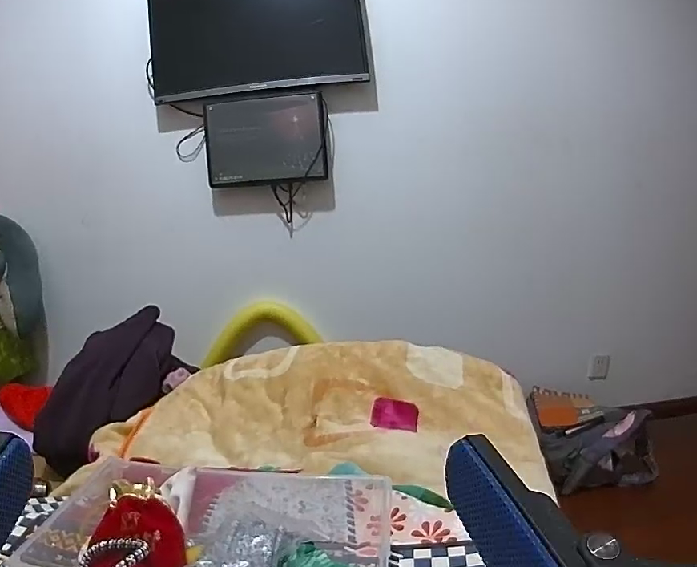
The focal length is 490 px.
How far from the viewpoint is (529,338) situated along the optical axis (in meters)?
1.76

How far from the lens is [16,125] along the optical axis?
63.03 inches

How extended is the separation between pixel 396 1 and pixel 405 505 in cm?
160.1

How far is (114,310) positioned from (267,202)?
730 millimetres

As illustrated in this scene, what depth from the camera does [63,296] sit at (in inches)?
68.25

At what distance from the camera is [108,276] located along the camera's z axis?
67.72 inches

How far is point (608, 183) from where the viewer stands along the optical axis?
1.65 meters

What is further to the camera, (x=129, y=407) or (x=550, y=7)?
(x=550, y=7)

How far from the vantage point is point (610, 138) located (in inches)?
63.61

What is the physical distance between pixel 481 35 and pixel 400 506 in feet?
5.20

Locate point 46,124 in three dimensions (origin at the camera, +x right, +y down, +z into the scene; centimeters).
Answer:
(-114.6, -64.6, 160.6)

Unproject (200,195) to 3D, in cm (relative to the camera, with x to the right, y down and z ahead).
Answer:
(-51.1, -31.4, 167.0)

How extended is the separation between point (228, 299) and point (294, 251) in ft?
0.97

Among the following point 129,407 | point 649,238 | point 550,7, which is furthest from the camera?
point 649,238

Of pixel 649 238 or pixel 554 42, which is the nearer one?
pixel 554 42

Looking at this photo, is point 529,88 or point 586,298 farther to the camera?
point 586,298

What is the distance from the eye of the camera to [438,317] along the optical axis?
175.0cm

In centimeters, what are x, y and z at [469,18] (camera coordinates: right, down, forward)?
(47.3, -91.9, 154.6)

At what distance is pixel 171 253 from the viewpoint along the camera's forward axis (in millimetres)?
1708

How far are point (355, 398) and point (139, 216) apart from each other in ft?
3.91

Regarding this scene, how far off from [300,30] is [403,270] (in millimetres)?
880

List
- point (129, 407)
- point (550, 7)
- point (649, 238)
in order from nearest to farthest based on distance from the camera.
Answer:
point (129, 407) < point (550, 7) < point (649, 238)

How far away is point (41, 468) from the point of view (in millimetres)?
932
